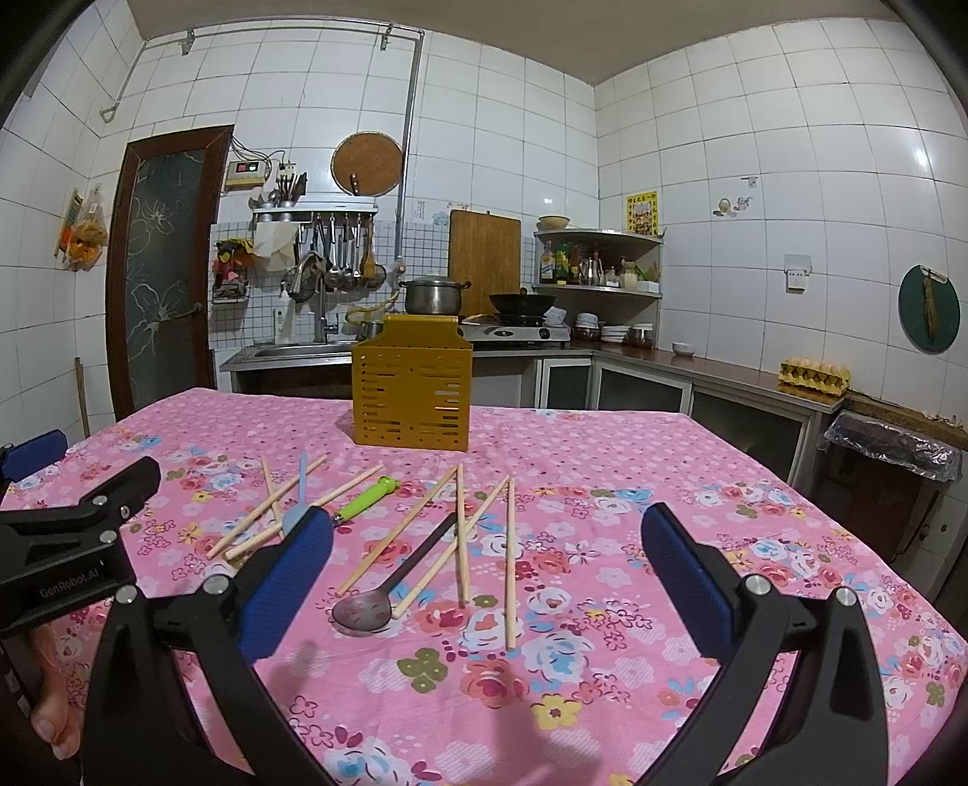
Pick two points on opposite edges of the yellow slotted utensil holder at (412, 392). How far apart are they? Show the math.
Physical size ~ 15.2 cm
Edge pixels: (352, 379), (471, 385)
Size in the image = sqrt((471 - 352)**2 + (385 - 379)**2) = 119 px
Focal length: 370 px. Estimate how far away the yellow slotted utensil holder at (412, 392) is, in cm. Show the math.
Distance = focal length * physical size / size in the image = 370 * 15.2 / 119 = 47.3 cm
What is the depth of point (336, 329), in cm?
153.7
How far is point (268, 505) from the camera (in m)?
0.29
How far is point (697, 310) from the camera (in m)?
1.69
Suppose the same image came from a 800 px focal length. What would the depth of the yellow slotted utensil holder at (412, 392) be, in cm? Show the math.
Distance = focal length * physical size / size in the image = 800 * 15.2 / 119 = 102.2 cm
